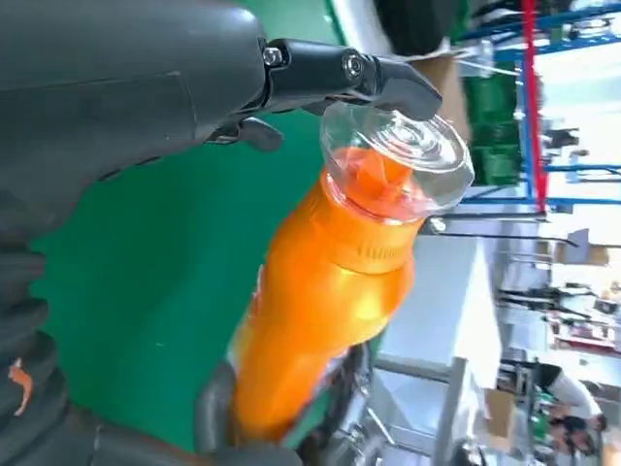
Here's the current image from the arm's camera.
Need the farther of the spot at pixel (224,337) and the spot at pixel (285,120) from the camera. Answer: spot at pixel (285,120)
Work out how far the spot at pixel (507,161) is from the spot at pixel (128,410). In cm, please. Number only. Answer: 216.9
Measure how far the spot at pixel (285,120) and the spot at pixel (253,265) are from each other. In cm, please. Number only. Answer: 19.4
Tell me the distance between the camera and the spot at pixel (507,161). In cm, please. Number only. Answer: 209.9
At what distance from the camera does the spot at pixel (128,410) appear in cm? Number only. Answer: 36.2
